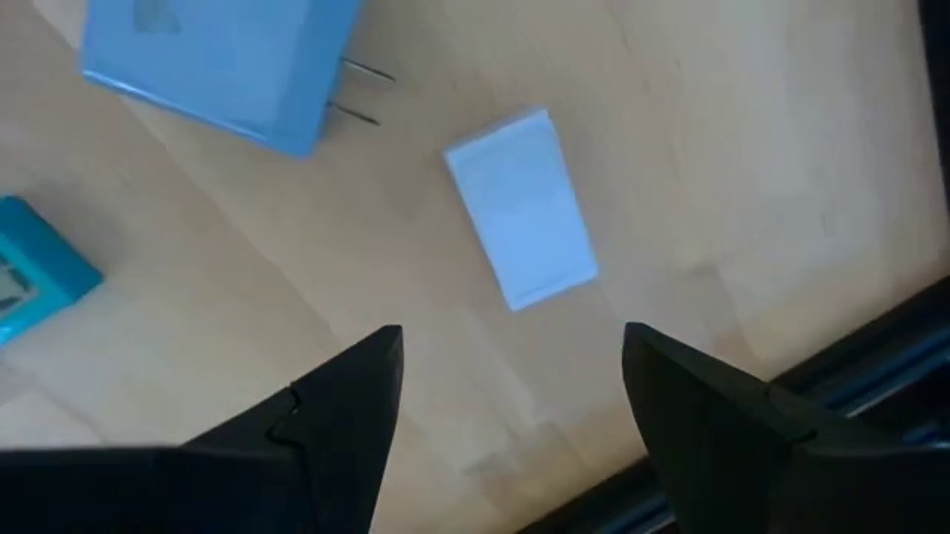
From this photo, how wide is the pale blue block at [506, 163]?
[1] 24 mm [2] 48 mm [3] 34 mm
[3] 34 mm
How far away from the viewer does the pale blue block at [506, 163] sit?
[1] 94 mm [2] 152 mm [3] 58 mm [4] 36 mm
[2] 152 mm
